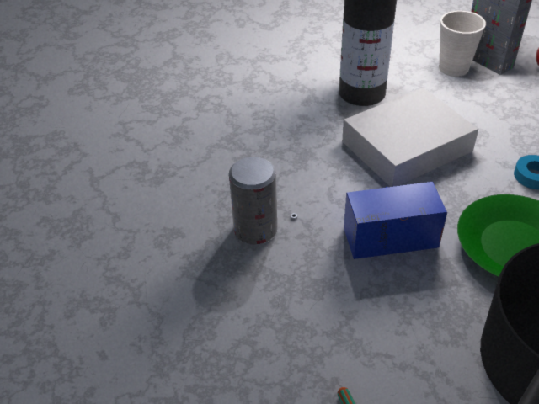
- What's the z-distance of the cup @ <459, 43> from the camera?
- Approximately 1.223 m
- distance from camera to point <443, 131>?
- Approximately 1.089 m
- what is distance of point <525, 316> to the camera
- Approximately 0.885 m
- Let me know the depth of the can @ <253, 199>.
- Approximately 0.920 m
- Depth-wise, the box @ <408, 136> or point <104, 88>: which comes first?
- The box @ <408, 136>
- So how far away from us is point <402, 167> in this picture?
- Approximately 1.044 m
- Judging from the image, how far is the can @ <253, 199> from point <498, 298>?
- Approximately 0.343 m
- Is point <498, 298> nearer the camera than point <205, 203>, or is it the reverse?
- Point <498, 298>
